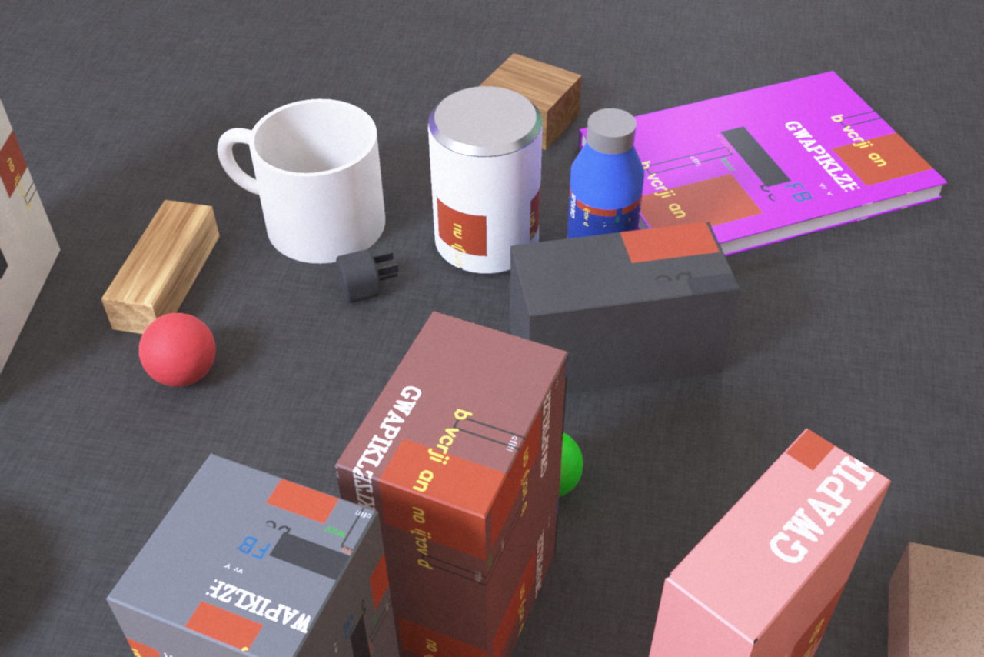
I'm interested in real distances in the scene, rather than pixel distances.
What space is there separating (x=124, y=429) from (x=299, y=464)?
114 millimetres

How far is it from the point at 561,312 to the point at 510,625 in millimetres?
183

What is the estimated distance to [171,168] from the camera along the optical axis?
848 mm

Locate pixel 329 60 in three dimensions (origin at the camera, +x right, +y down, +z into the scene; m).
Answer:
(-0.141, -0.233, 0.950)

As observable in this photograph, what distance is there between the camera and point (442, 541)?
1.491ft

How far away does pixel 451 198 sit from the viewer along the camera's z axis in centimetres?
71.9

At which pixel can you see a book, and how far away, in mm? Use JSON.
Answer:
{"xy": [776, 164], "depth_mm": 822}

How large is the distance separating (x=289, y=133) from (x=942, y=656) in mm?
535

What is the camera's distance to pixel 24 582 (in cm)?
60.0

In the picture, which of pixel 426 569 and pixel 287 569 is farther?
pixel 426 569

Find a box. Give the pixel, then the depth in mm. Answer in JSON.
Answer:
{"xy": [463, 485], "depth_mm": 438}

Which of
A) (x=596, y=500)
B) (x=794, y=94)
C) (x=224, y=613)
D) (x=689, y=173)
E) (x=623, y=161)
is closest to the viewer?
(x=224, y=613)

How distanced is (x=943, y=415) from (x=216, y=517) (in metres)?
0.472

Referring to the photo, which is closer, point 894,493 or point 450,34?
point 894,493

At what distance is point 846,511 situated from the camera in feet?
1.428

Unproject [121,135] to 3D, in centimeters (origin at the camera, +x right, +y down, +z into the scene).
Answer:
(-29.7, -15.4, 87.7)

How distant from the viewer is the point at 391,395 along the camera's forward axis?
47.1 centimetres

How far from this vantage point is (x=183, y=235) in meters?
0.748

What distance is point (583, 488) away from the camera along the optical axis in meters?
0.640
